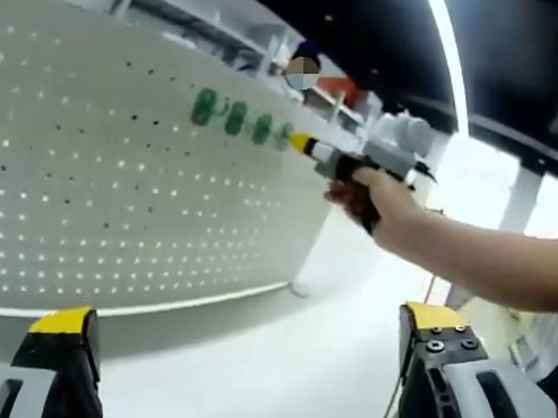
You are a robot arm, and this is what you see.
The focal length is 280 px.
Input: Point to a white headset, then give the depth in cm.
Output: I can't see the white headset here.
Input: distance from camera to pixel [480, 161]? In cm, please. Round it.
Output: 406 cm
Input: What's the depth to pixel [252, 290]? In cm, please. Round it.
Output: 57 cm
